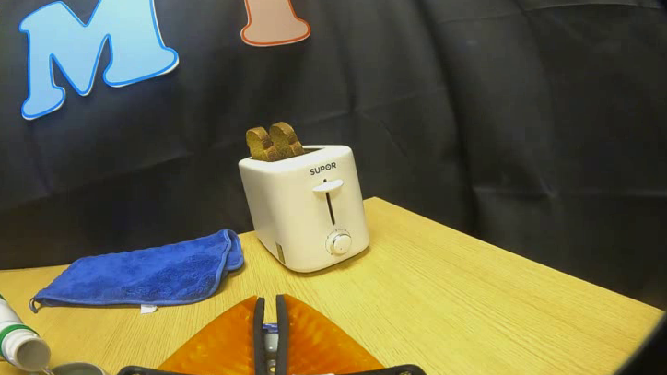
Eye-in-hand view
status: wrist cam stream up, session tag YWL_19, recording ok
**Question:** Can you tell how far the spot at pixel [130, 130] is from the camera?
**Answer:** Measured from the camera, the spot at pixel [130, 130] is 43.8 cm away.

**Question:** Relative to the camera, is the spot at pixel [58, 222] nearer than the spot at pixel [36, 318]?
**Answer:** no

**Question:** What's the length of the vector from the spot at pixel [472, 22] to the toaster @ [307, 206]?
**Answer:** A string stretched from the spot at pixel [472, 22] to the toaster @ [307, 206] would measure 49.3 cm.

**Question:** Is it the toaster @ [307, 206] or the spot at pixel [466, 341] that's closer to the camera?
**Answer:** Of the two, the toaster @ [307, 206] and the spot at pixel [466, 341], the one nearest the camera is the spot at pixel [466, 341].

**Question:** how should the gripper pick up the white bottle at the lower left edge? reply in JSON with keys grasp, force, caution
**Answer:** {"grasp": "close the fingers around the sides of the body", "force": "gentle", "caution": "it may be open, so avoid squeezing or tipping it further"}

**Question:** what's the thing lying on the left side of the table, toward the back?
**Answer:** It's a folded blue cloth.

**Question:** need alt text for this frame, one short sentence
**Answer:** A white toaster with brown toast-like pieces sticking out sits on a wooden table in front of a black curtain.

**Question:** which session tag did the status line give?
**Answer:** YWL_19

